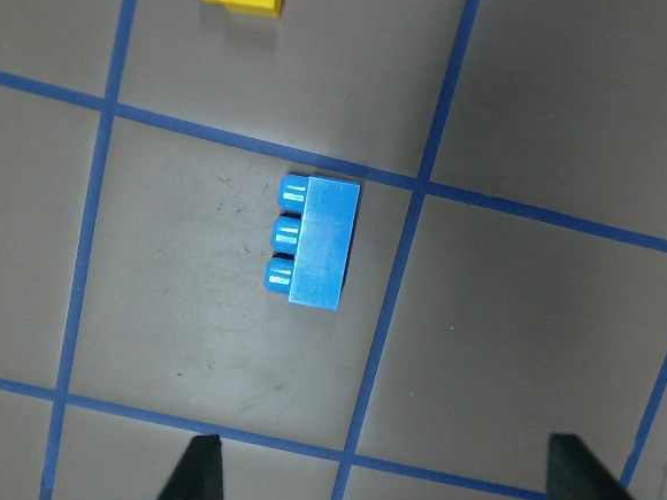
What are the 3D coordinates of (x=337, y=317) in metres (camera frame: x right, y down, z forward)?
(0.003, 0.055, 0.433)

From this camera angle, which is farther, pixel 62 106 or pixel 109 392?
pixel 109 392

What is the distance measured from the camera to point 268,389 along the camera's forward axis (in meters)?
0.444

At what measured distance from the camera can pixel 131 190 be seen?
1.353ft

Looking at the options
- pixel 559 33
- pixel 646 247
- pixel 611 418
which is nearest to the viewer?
pixel 559 33

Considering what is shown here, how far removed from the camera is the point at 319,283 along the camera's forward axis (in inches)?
15.59

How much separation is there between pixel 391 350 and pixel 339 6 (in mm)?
268

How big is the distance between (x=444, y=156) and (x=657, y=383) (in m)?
0.267

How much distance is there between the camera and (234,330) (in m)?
0.434

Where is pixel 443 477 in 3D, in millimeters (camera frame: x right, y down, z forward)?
(95, 197, 459)

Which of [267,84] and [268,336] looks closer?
[267,84]

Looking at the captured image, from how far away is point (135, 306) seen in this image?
430 mm

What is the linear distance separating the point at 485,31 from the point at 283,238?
21.4cm

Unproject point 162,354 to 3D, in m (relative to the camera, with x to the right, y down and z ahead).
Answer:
(-0.139, 0.085, 0.437)

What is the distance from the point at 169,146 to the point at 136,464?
26.9cm

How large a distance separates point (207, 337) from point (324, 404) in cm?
11.2

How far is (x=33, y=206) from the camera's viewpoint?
0.414 m

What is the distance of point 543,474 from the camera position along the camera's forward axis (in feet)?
1.510

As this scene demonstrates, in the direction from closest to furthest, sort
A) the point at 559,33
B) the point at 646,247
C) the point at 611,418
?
the point at 559,33 → the point at 646,247 → the point at 611,418

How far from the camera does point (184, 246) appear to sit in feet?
1.381

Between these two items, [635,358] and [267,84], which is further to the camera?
[635,358]

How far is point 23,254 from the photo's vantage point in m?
0.421

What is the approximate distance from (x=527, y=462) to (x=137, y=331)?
0.348 metres
